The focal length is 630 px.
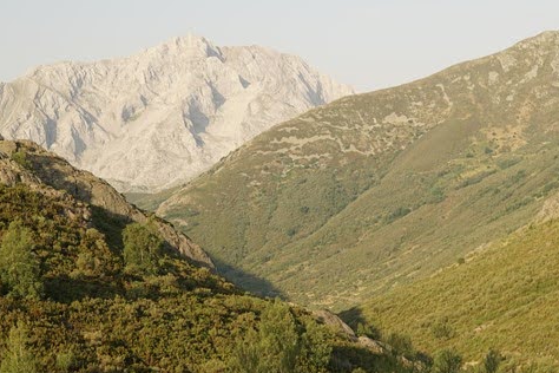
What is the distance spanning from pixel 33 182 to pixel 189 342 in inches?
1018

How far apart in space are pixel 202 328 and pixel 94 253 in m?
11.9

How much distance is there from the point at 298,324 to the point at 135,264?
13.5m

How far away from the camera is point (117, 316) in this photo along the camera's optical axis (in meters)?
41.3

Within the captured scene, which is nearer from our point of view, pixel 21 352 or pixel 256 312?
pixel 21 352

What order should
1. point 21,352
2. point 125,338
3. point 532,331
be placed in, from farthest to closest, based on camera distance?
point 532,331
point 125,338
point 21,352

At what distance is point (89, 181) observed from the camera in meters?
70.7

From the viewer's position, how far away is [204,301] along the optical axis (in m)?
48.7

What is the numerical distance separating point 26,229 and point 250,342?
55.0 ft

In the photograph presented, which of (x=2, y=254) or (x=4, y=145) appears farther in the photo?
(x=4, y=145)

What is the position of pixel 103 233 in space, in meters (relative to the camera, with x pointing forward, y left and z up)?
(55.35, 15.47, -4.03)

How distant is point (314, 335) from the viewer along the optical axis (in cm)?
4555

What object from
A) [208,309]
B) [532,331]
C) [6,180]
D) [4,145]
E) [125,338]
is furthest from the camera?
[532,331]

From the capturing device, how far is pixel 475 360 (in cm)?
7530

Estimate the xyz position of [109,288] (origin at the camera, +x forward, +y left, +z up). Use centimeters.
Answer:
(4490, 1205, -715)

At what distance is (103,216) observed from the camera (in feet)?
201

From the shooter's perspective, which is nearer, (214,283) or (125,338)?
(125,338)

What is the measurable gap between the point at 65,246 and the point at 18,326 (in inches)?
572

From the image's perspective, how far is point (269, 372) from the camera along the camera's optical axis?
29.4 meters

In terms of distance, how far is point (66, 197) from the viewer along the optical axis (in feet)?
189

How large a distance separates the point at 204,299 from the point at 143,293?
5685mm

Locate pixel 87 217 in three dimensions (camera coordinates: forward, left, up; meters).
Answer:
(55.85, 17.00, -2.72)

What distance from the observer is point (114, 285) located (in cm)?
4575
